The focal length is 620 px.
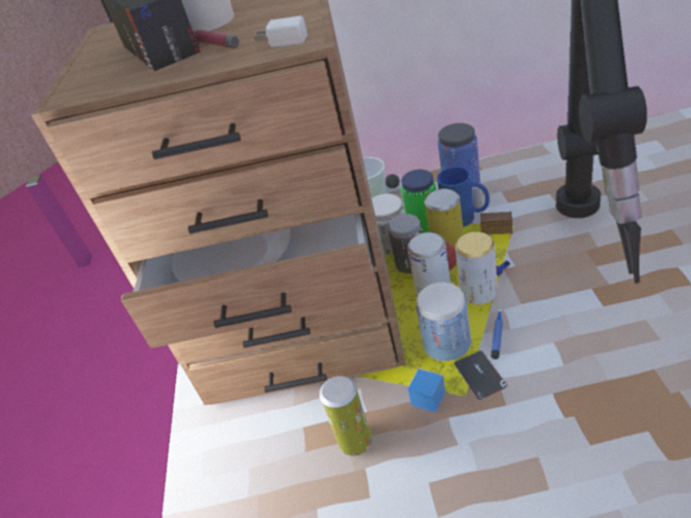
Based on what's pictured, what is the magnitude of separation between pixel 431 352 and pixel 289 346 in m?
0.24

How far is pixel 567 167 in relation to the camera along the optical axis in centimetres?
119.5

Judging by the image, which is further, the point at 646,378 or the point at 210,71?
the point at 646,378

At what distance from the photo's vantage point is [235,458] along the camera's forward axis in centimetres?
98.0

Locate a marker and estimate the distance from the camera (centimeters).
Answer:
[497,337], 103.3 centimeters

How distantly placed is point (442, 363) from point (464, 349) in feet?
0.14

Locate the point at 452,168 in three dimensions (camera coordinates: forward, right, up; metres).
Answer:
(1.267, 0.220, 0.186)

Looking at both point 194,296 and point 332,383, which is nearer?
point 194,296

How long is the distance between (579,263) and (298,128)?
65.4 centimetres

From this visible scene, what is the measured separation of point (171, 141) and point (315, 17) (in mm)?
235

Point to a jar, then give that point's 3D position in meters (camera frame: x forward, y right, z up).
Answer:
(417, 194), at (1.227, 0.144, 0.127)

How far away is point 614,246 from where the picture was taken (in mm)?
1155

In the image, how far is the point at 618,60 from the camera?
2.780ft

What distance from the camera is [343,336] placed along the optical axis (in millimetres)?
978

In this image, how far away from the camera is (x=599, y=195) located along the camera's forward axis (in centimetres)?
122.2

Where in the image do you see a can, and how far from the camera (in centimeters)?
(428, 260), 106.6 centimeters

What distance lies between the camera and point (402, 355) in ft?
3.38

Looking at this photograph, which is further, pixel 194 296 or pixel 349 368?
pixel 349 368

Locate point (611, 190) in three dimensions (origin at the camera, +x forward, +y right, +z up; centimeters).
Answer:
(89.2, 38.7, 9.9)

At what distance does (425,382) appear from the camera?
960 millimetres
